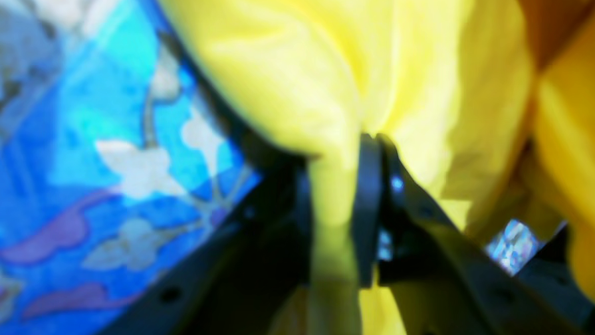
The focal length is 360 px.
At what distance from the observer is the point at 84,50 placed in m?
0.080

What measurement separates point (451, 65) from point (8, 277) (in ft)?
0.470

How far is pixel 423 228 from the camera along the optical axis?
78mm

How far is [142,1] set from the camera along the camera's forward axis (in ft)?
0.272

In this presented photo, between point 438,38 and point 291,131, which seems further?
point 438,38

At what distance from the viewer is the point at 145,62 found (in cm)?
8.7

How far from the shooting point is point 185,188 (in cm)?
10.0

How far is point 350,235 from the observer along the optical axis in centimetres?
9.6

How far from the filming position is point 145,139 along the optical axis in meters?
0.092

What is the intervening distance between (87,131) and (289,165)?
0.050 meters

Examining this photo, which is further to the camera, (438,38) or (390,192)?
(438,38)

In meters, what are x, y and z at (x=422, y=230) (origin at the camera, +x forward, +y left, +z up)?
(0.078, -0.028, -0.014)

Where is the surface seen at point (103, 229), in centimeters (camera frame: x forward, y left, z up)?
(9.1, 4.5, -1.5)

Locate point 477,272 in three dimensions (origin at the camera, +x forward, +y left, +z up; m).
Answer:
(0.064, -0.034, -0.020)

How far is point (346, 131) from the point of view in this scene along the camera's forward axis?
9.3 centimetres

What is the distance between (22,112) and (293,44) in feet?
0.183

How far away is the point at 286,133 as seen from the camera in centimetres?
9.1

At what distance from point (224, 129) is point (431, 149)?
3.25 inches

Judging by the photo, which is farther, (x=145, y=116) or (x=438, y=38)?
(x=438, y=38)

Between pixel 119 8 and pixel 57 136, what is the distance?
0.097 feet

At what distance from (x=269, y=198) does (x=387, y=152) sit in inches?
1.38
